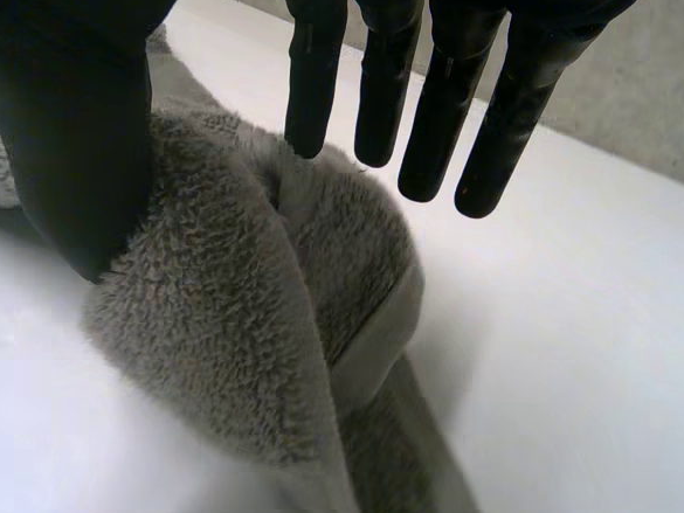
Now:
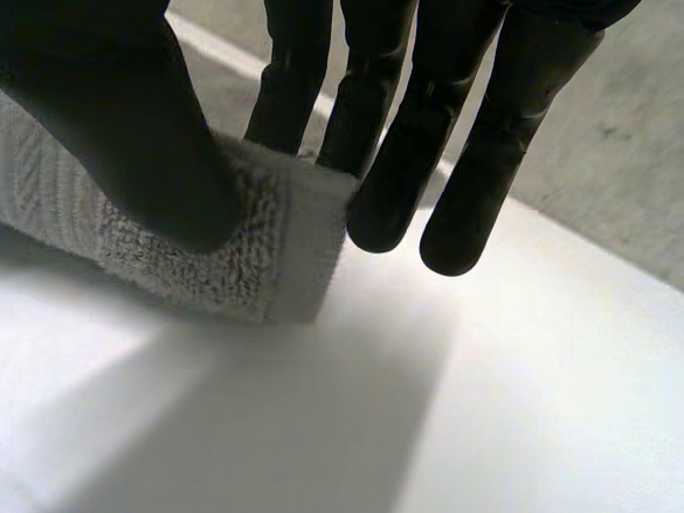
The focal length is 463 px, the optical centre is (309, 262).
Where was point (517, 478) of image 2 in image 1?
[681, 427]
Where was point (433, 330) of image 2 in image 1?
[587, 305]
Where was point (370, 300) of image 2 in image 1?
[529, 284]
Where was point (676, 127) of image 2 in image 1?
out of view
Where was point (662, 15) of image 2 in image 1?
out of view
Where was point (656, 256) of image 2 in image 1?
out of view
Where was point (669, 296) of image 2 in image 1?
out of view
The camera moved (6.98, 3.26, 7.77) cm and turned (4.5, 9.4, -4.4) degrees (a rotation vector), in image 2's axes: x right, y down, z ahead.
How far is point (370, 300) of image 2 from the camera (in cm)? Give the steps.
In image 1: (529, 284)
Lens distortion: small
Corrected for the turn = (529, 284) rotated by (-4.5, -9.4, 4.4) degrees = (440, 331)
Disparity in x = 440 - 370 = 70 px
Pixels from centre = 440 - 309 = 131 px
Depth = (focal length * move right - pixels from centre * move ahead) / disparity = (463 * 6.98 - 131 * 7.77) / 70 = (3231.74 - 1017.87) / 70 = 2213.87 / 70 = 31.6 cm
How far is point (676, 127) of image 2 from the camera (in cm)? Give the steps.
In image 1: out of view, so can't triangulate
Estimated depth ~ 45.5 cm
